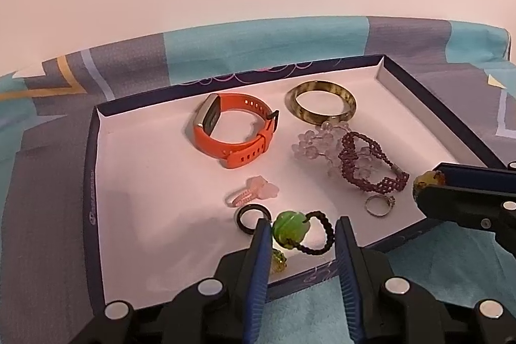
the green bead near (289, 228) est. width	0.5 in
which farther the green bead near (289, 228) or the pink clip near (258, 187)	The pink clip
